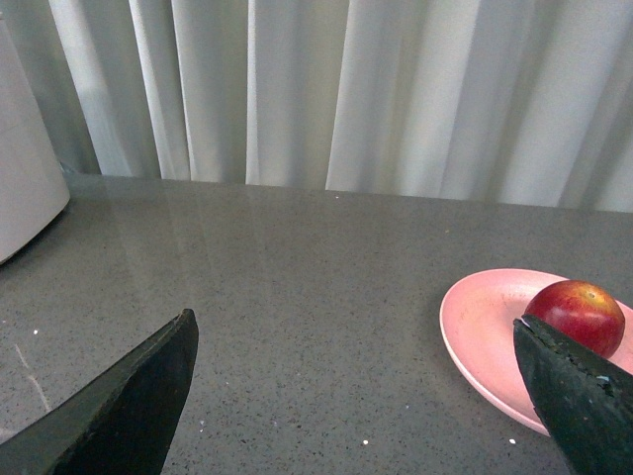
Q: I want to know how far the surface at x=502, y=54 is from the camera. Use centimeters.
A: 57.9
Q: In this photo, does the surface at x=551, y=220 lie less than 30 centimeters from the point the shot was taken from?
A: No.
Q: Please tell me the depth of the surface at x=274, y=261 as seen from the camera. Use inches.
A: 21.3
